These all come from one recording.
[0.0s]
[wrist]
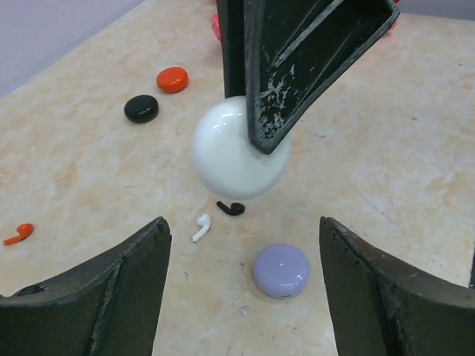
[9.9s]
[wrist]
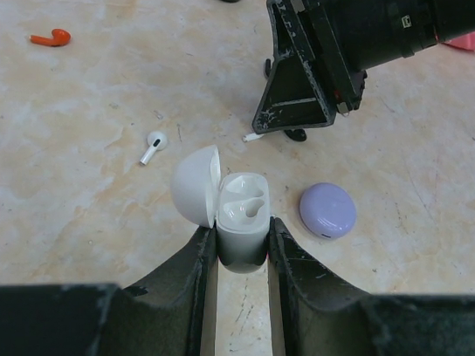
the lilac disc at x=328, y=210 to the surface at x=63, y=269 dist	8 inches
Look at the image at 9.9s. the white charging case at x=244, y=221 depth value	5 inches
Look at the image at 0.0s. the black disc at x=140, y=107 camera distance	19 inches
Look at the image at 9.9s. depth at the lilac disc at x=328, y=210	11 inches
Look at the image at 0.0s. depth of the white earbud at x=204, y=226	14 inches
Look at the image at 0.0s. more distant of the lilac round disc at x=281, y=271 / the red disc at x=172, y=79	the red disc
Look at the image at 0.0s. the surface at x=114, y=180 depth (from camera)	16 inches
